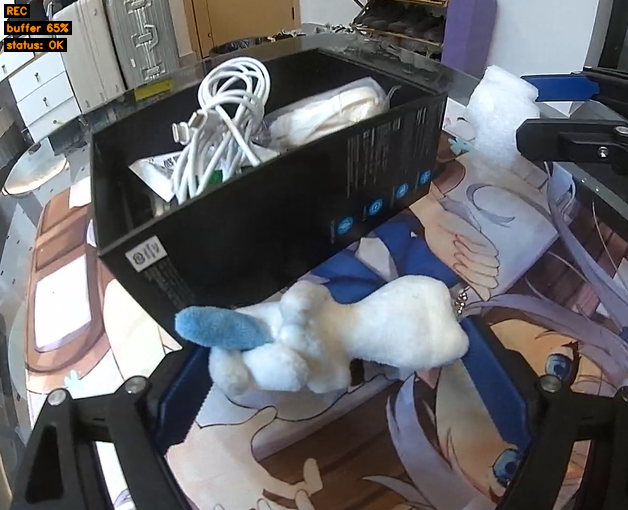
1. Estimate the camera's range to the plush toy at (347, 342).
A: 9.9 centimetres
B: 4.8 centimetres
A
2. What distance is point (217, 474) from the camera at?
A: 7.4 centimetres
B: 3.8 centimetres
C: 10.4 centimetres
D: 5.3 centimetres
C
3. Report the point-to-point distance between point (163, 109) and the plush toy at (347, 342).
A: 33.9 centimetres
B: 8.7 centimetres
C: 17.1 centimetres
C
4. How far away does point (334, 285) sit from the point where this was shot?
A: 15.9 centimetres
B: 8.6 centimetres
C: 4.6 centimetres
A
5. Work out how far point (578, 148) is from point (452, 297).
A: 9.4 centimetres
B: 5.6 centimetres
A
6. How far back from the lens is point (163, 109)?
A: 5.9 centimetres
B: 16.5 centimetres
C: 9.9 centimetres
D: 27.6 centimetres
B
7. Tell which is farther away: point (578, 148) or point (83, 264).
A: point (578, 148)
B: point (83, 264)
B
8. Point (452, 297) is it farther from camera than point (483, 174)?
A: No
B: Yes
A
